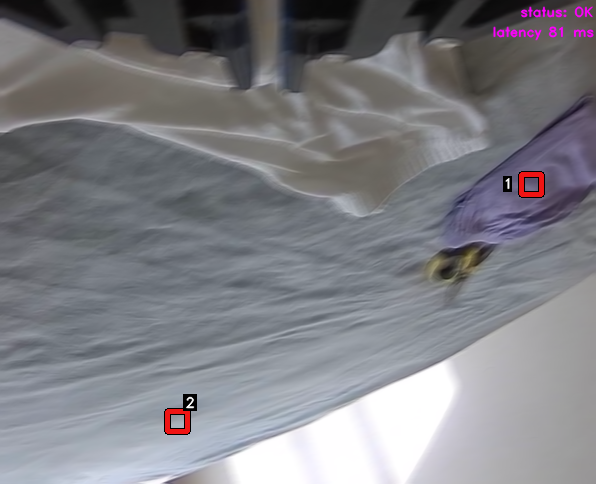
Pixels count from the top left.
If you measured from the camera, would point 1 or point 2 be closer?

point 1

